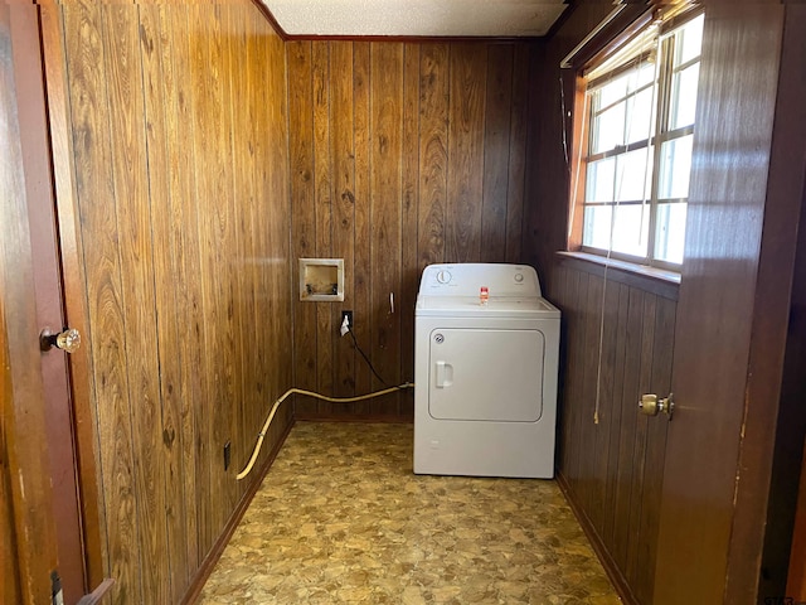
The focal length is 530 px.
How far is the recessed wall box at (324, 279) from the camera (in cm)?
324.2
